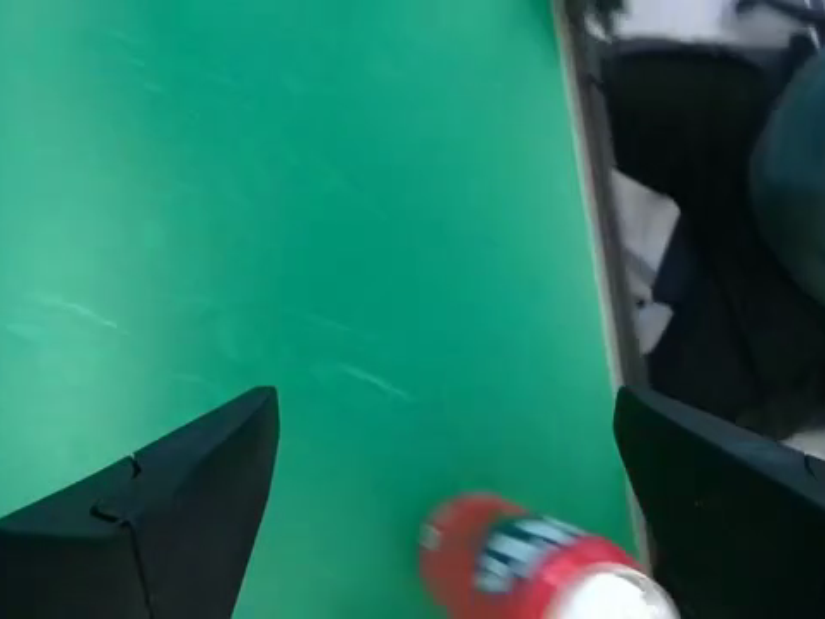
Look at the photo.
**Question:** If the end effector wanted to touch the red can at column 516, row 566, how should it shift along each of its own axes?
[A] 0.037 m left / 0.114 m down / 0.077 m forward
[B] 0.037 m right / 0.114 m up / 0.077 m forward
[C] 0.037 m right / 0.114 m down / 0.077 m forward
[D] 0.037 m left / 0.114 m up / 0.077 m forward
**Answer:** C

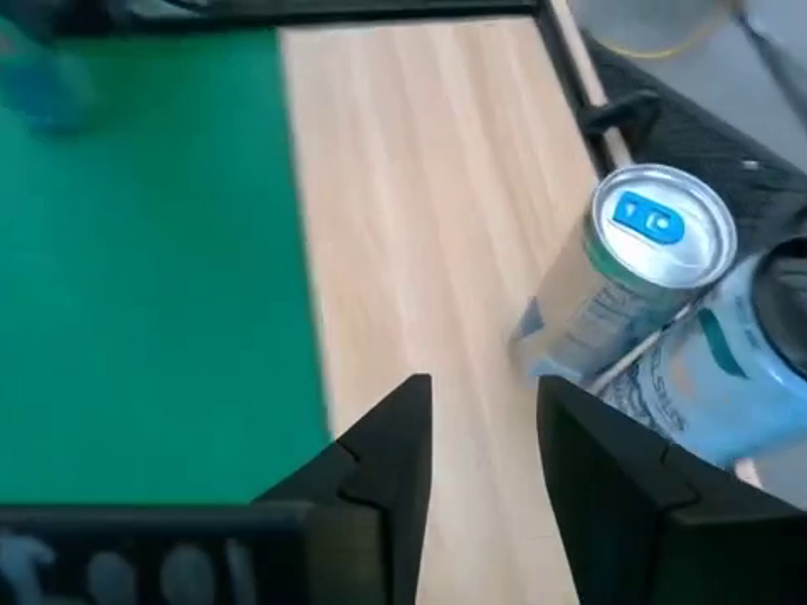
**Question:** If the end effector wanted to touch the grey can at column 651, row 244, how should it shift along each of its own axes?
[A] 0.063 m left / 0.011 m up / 0.085 m forward
[B] 0.063 m right / 0.011 m up / 0.085 m forward
**Answer:** B

